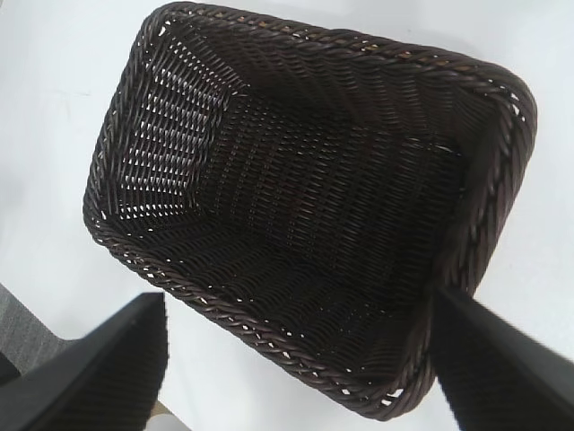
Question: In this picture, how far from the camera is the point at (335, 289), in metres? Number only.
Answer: 0.342

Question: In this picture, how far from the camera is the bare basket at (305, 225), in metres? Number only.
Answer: 0.367

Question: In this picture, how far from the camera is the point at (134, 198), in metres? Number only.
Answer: 0.386

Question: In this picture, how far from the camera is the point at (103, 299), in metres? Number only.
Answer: 0.477

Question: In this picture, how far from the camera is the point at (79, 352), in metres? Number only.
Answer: 0.087

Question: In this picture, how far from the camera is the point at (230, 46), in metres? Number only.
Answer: 0.345

